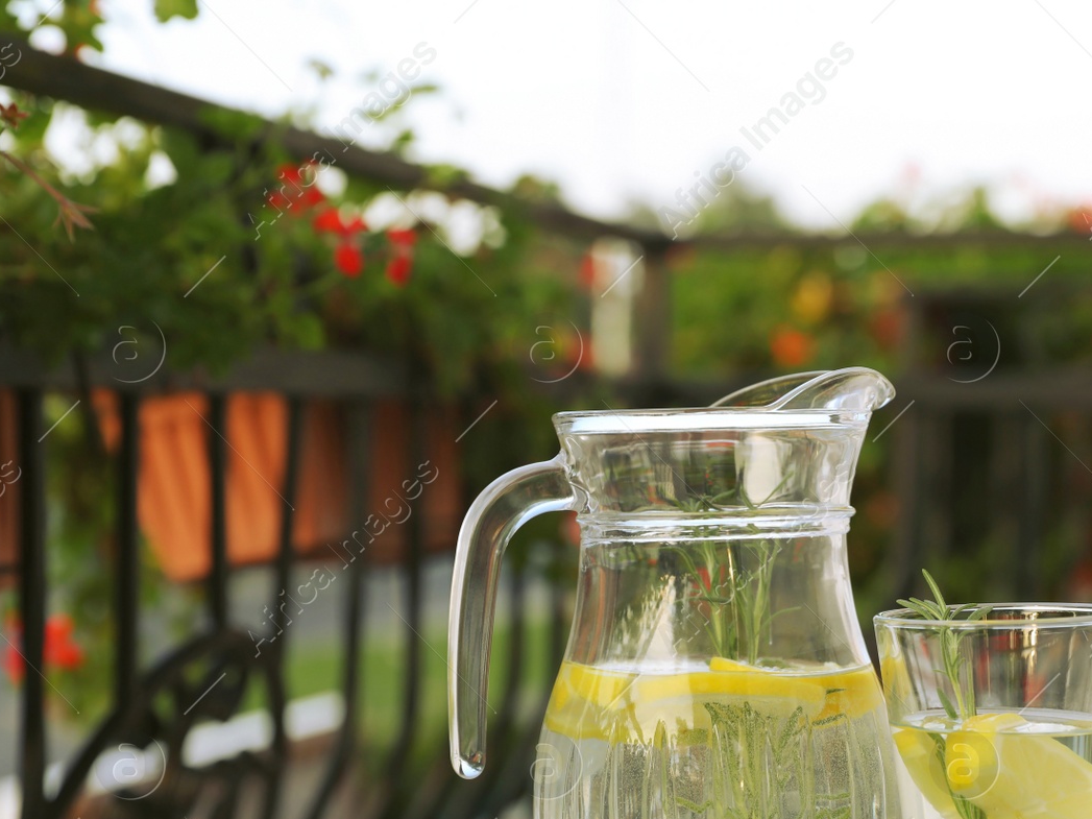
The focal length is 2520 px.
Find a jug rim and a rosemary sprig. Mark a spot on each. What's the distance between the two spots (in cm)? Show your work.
Jug rim: pixel (706, 419), depth ≈ 91.1 cm
Rosemary sprig: pixel (972, 817), depth ≈ 88.3 cm
Difference across the image ≈ 16.9 cm
Depth difference = 91.1 - 88.3 = 2.8 cm
Distance = √(difference across the image² + depth difference²) = √(16.9² + 2.8²) = 17.1 cm
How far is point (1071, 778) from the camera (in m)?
0.88
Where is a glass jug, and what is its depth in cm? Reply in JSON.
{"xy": [700, 703], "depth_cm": 90.2}
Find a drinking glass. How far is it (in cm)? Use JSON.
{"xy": [1006, 800], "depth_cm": 87.8}
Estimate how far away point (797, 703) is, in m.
0.91
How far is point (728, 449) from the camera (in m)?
0.91
